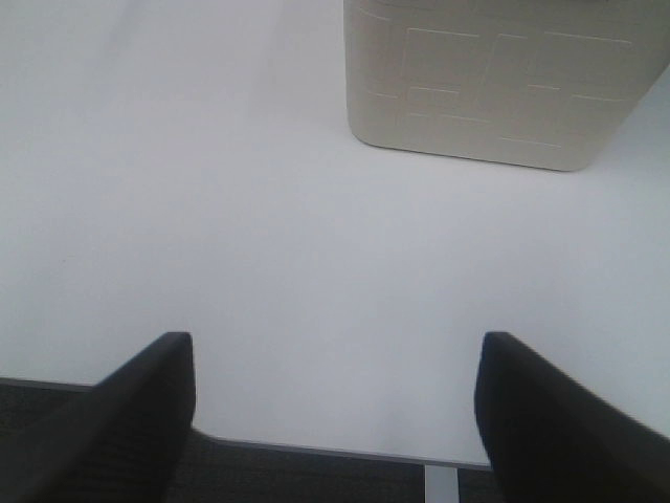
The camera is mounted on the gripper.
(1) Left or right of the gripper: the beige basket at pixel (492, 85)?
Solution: right
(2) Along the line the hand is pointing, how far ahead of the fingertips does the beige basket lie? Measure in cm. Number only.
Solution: 25.4
